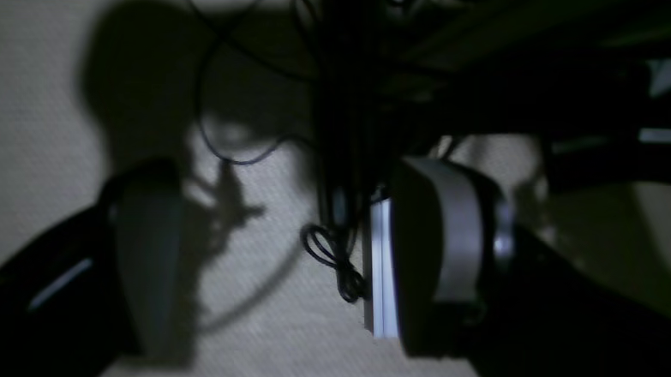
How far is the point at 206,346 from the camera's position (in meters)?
0.36

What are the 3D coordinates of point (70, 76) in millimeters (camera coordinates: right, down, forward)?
(-191, -81, 327)

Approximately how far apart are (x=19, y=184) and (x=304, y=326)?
0.793 ft

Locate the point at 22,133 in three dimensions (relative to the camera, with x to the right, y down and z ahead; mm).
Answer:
(-229, -41, 326)

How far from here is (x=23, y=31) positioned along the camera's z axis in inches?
12.61

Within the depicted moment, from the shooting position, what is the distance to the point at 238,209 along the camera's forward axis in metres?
0.35

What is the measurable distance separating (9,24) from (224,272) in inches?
9.19

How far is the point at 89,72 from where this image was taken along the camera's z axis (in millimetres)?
328

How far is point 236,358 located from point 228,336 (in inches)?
0.80

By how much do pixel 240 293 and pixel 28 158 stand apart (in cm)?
18.6

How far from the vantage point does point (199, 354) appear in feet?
1.17

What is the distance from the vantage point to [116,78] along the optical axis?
33.1 centimetres

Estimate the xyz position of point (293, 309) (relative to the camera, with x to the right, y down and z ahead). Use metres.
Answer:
(-0.034, 0.096, 0.361)

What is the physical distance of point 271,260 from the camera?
35.5 cm

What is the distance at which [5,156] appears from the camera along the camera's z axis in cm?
32.6

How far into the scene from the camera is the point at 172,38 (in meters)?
0.33
